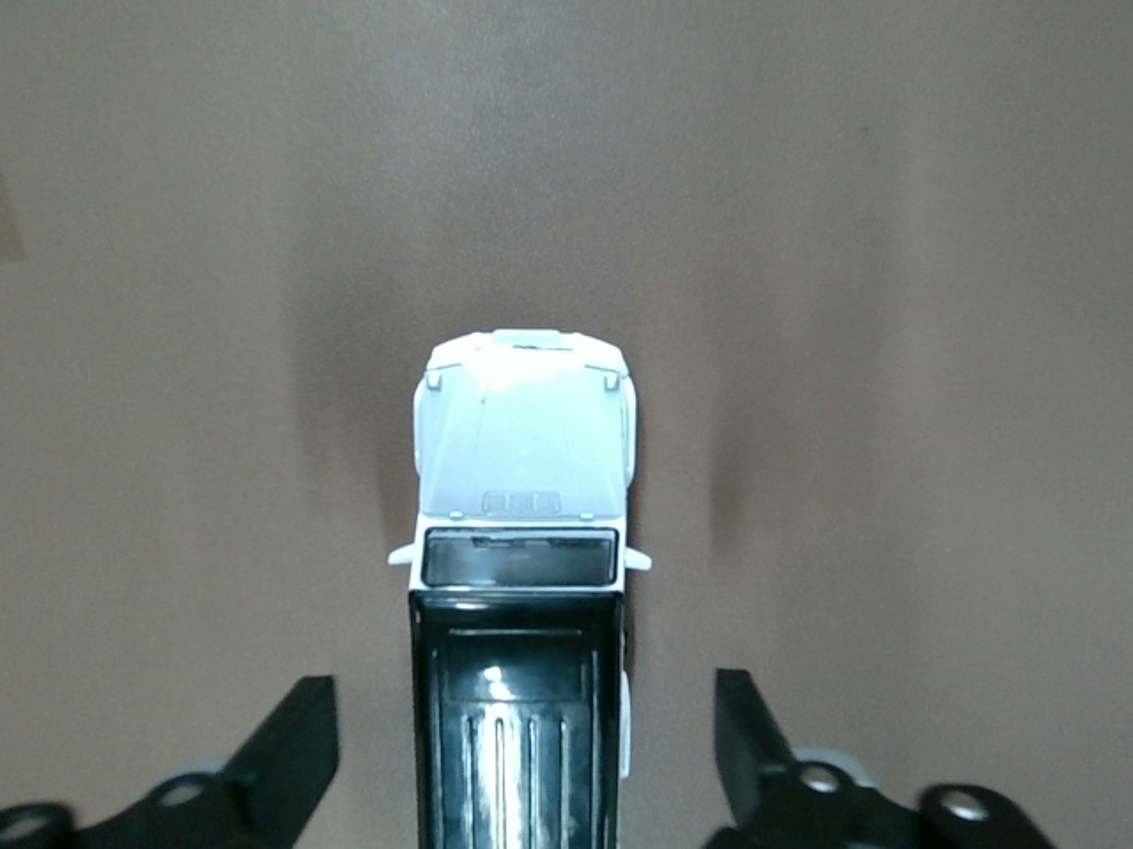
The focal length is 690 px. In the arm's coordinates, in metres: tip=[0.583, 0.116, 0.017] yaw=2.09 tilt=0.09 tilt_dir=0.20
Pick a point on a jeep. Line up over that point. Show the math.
Jeep: pixel (521, 584)
Going straight down, the gripper lands at: (528, 691)
Error right in the picture ≈ 0.002 m
Error up in the picture ≈ 0.036 m
Picture right, in the arm's axes = (cos(yaw), sin(yaw)) = (cos(2.09), sin(2.09)) = (-0.496, 0.868)
Picture up, in the arm's axes = (-sin(yaw), cos(yaw)) = (-0.868, -0.496)
Move = error right × picture right + error up × picture up = 0.002 × (-0.496, 0.868) + 0.036 × (-0.868, -0.496) = (-0.032, -0.016) m
Target = tip + move = (0.583, 0.116) + (-0.032, -0.016) = (0.551, 0.100) m
Length of the move = √((-0.032)² + (-0.016)²) = 0.036 m
Lined up to begin with (within 0.02 m)? 0.036 ≥ 0.02, so no
